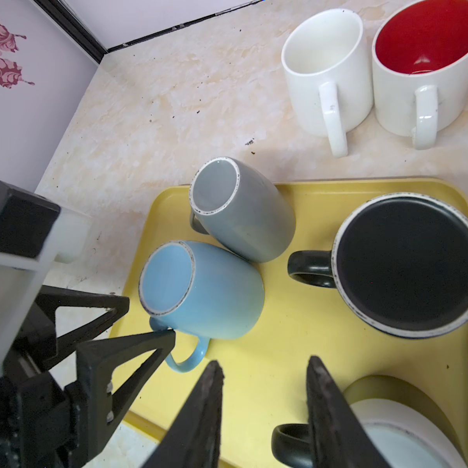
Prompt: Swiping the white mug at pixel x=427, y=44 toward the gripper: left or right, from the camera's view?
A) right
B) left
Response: B) left

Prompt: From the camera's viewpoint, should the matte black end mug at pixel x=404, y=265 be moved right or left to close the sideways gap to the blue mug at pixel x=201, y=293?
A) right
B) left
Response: B) left

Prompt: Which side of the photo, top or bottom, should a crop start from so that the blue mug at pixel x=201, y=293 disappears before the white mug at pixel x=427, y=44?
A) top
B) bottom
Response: B) bottom

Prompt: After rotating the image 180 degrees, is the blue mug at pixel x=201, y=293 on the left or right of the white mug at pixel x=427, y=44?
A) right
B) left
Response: A) right

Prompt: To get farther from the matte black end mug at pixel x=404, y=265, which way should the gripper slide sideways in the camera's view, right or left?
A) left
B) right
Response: A) left

